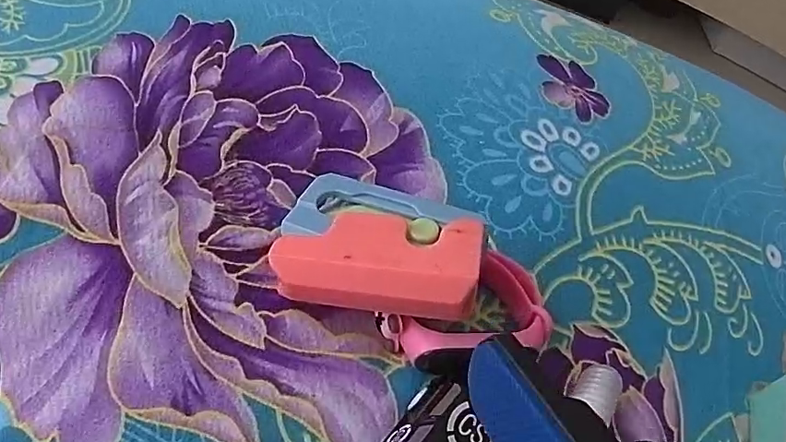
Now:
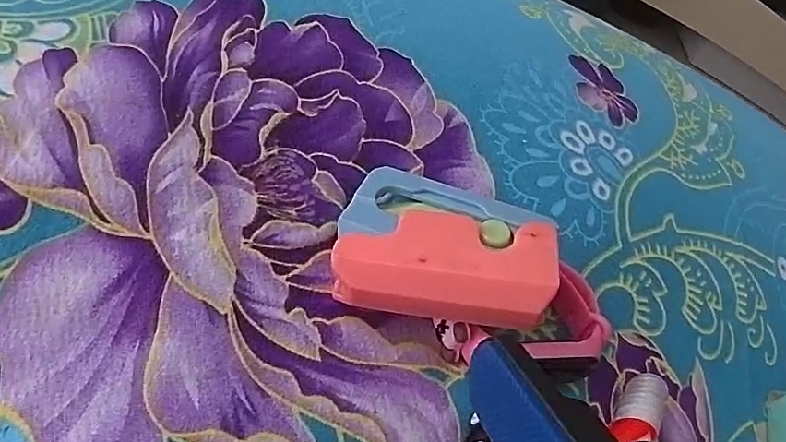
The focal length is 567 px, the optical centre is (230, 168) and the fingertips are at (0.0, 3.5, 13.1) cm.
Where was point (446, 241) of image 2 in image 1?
[375, 239]
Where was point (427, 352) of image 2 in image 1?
[369, 343]
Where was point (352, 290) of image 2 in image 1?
[289, 285]
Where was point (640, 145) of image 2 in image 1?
[609, 139]
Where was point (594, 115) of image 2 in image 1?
[560, 113]
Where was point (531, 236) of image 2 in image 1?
[457, 232]
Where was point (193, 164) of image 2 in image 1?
[159, 179]
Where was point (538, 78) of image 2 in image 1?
[500, 81]
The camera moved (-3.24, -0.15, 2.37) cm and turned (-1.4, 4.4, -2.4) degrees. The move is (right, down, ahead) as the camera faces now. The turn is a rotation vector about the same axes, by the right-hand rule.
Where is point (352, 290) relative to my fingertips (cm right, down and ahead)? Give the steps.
In image 1: (289, 285)
Lens distortion: small
Corrected for the turn = (289, 285) rotated by (1.4, -4.4, 2.4) degrees = (240, 272)
Parallax in x = 240 − 352 = -112 px
Pixels from centre = 240 − 230 = 10 px
Depth = (focal length × move right − pixels from centre × move ahead) ÷ parallax = (567 × (-3.24) − 10 × 2.37) ÷ (-112) = (-1837.08 − 23.7) ÷ (-112) = -1860.78 ÷ (-112) = 16.6 cm
Right of the camera ≈ 3.7 cm
Down from the camera ≈ 3.7 cm
Offset = (right, down, depth) − fingertips = (3.7, 3.7, 16.6) − (0.0, 3.5, 13.1) = (3.7, 0.2, 3.5) cm
Between the fingers? no
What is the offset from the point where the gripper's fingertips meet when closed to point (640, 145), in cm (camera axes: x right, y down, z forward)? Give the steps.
In image 1: (609, 139)
Lens distortion: too large to triangulate
Estimated depth ≈ 23.1 cm
Right of the camera ≈ 20.6 cm
Down from the camera ≈ -1.1 cm
Offset = (right, down, depth) − fingertips = (20.6, -1.1, 23.1) − (0.0, 3.5, 13.1) = (20.6, -4.6, 10.0) cm
Between the fingers? no
